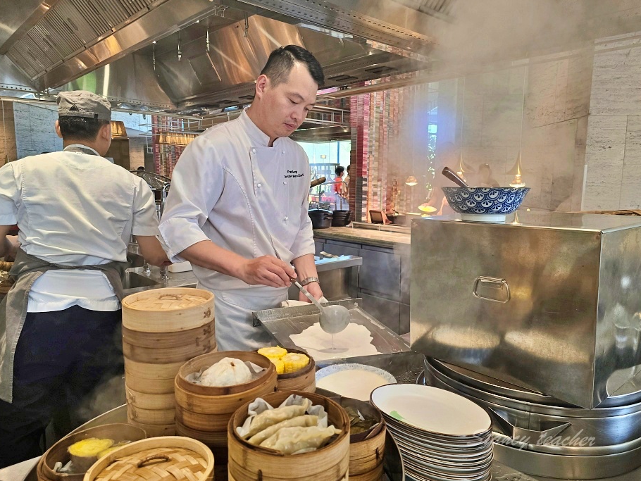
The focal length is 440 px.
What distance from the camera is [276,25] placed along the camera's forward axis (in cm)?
371

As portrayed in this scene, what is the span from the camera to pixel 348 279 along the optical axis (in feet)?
16.5

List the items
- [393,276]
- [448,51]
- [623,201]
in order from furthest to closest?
[393,276]
[623,201]
[448,51]

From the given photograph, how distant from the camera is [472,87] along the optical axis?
6.76 metres

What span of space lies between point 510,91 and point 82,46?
5.12m

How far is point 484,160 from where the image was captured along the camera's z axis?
259 inches

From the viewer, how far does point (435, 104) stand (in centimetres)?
747

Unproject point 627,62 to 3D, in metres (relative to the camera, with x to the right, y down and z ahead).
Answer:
(2.89, -1.67, 4.17)

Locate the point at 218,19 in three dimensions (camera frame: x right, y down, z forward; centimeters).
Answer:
(-97, -211, 425)

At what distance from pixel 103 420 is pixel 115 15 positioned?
125 inches

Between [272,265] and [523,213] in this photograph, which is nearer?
[523,213]

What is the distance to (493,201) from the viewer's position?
104 centimetres

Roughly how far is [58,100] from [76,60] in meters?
2.12

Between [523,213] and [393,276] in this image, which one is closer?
[523,213]

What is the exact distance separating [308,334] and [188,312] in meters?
1.01

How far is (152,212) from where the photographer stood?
7.43ft

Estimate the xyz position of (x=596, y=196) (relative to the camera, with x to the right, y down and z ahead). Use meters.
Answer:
(2.78, -0.45, 4.44)

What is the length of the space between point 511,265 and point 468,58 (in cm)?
198

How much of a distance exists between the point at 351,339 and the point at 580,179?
391 cm

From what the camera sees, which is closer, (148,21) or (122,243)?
(122,243)

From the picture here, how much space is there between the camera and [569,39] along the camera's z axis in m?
2.25

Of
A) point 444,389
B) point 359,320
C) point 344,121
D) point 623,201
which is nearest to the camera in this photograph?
point 444,389

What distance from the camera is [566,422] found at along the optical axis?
0.92 m
